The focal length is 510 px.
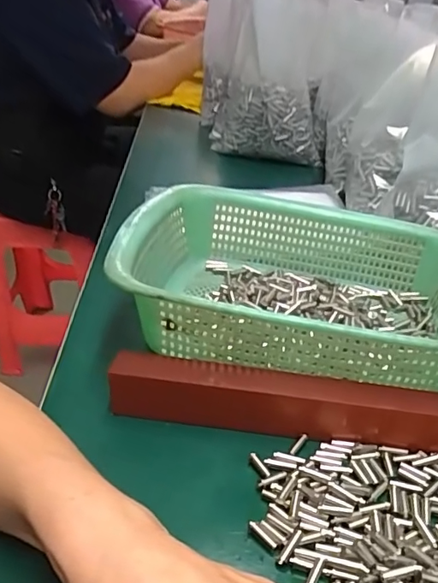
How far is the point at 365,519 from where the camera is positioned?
10.87 inches

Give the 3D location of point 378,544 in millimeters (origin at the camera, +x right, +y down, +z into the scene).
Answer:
(87, 138, 251)

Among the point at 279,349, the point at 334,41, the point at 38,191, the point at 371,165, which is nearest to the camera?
the point at 279,349

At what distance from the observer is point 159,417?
354mm

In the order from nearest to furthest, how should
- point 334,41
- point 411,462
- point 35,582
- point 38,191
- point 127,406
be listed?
1. point 35,582
2. point 411,462
3. point 127,406
4. point 334,41
5. point 38,191

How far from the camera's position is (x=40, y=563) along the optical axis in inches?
9.84

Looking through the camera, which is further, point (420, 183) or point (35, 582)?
point (420, 183)

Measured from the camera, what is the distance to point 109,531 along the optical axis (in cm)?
19.8

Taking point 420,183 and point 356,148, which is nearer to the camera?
point 420,183

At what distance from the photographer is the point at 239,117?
0.870m

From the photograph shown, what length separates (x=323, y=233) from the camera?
515 millimetres

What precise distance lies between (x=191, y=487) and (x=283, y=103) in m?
0.688

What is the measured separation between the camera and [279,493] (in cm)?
28.9

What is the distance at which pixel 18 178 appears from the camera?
124.1cm

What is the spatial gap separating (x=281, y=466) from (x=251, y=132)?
66.7 centimetres

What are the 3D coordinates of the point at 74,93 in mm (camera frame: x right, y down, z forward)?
(-275, -375, 1146)

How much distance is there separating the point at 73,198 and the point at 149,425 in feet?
3.292

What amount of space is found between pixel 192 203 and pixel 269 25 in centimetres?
55.0

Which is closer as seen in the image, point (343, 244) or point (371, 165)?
point (343, 244)

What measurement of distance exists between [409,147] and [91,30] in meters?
0.736

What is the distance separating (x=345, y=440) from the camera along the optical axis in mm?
333

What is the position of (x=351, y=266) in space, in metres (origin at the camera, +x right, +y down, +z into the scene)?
(0.136, -0.024, 0.524)

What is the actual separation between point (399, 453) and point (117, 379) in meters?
0.197
